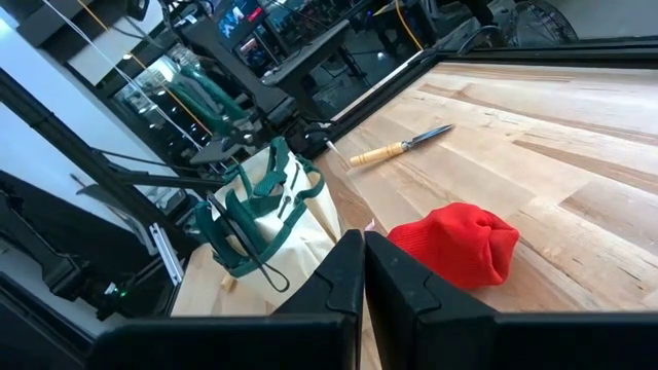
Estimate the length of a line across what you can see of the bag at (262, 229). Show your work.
Actual size ≈ 15.6 cm
Endpoints: (224, 268), (319, 172)
Size in the image = √((319 − 224)² + (268 − 172)²) = 135 px
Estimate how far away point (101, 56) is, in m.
3.248
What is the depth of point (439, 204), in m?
0.385
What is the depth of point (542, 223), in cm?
28.3
